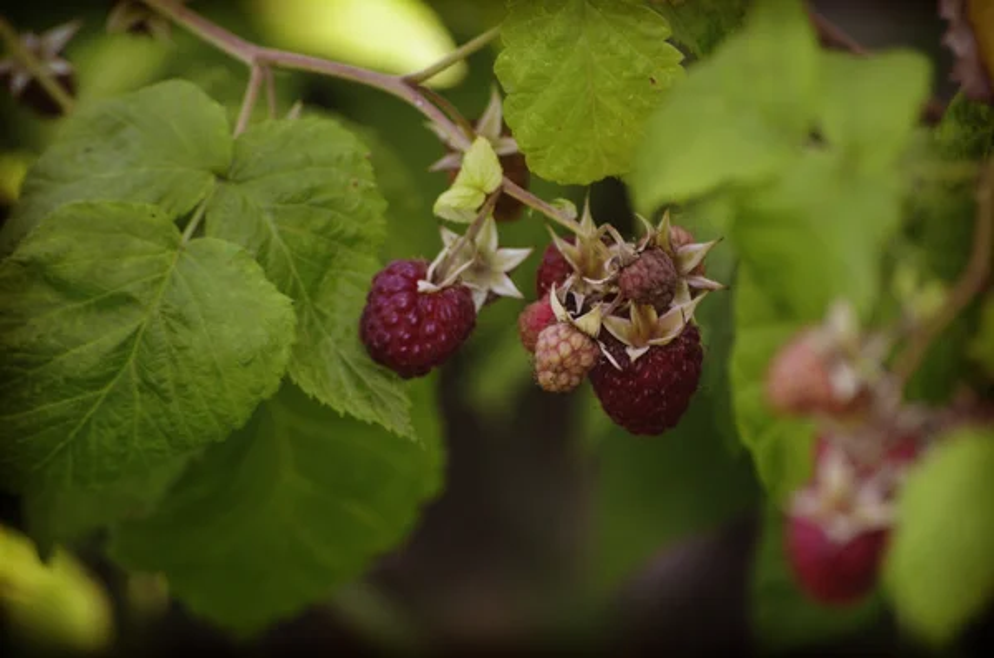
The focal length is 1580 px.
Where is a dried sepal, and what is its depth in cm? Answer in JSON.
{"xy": [476, 264], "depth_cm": 24.8}
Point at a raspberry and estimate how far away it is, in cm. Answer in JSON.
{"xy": [414, 320], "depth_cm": 24.4}
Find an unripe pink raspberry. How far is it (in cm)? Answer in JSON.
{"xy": [564, 357], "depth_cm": 23.2}
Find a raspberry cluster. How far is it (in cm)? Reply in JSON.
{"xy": [622, 320], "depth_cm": 23.5}
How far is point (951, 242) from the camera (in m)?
0.262
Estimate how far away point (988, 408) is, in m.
0.252
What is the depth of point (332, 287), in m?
0.261
